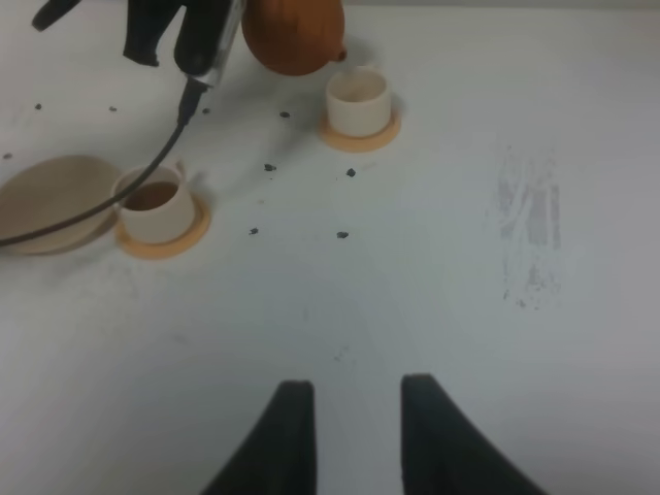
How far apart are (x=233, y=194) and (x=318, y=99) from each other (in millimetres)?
128

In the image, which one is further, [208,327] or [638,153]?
[638,153]

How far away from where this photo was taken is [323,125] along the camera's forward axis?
49.6 cm

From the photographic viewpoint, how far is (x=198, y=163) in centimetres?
47.9

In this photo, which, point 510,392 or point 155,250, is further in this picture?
point 155,250

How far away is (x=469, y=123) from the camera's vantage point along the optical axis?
48.9 cm

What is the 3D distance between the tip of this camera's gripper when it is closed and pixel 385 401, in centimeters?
21.7

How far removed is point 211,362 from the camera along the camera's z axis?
0.355 meters

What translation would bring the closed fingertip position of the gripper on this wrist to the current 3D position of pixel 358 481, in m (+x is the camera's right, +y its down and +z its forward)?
(0.010, 0.080, 0.182)

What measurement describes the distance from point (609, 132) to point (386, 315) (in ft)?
0.784

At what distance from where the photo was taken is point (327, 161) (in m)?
0.470

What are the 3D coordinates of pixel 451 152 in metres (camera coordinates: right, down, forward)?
(0.092, -0.074, 0.466)

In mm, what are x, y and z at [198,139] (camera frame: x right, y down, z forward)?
(-104, -90, 499)

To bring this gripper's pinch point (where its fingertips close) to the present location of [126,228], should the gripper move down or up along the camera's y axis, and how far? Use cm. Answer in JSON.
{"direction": "up", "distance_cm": 4.6}

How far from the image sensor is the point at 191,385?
0.346 meters

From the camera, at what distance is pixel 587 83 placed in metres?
0.514

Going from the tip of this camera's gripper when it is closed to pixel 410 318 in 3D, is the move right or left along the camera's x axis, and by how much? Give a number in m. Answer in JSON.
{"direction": "right", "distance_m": 0.044}

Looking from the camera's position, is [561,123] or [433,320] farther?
[561,123]

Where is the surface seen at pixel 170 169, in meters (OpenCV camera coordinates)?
(-0.106, -0.055, 0.420)

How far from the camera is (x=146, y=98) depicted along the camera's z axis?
544mm

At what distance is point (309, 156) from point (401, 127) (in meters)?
0.078

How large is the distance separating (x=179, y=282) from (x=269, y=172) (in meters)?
0.115

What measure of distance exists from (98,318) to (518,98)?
0.359 metres

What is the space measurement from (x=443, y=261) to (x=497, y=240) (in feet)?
0.130

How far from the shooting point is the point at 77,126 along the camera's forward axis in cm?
52.2
